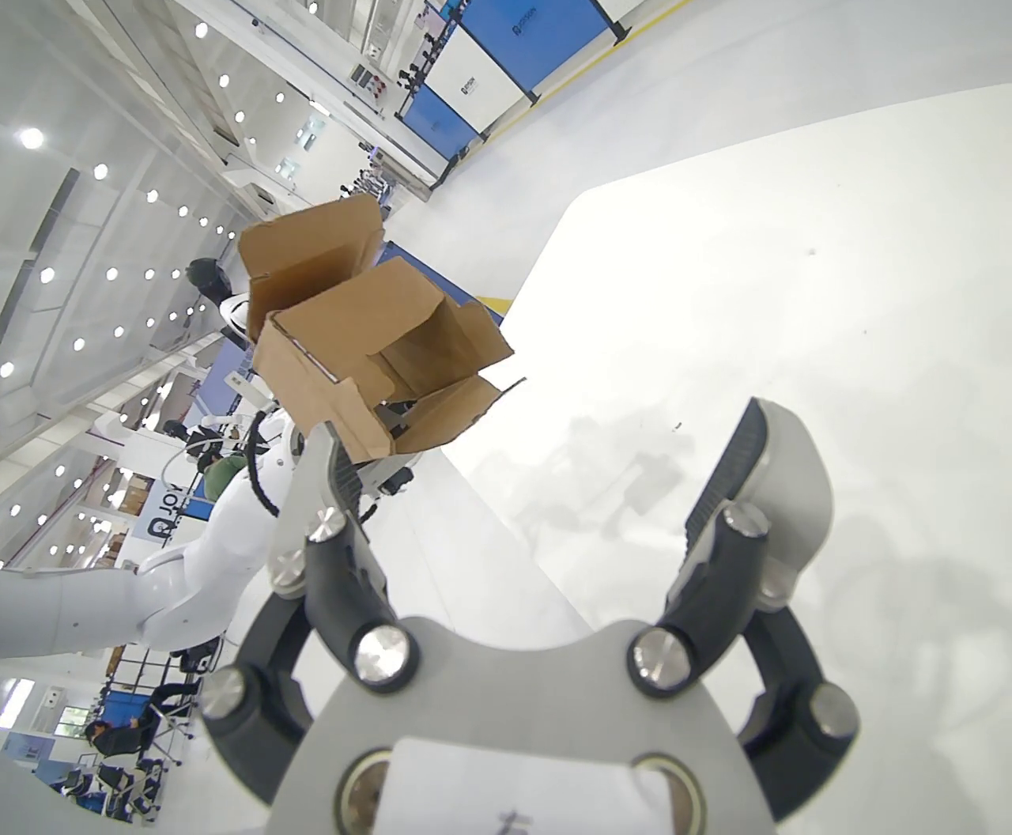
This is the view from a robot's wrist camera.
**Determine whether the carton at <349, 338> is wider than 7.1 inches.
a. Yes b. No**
b

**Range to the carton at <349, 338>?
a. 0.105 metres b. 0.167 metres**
b

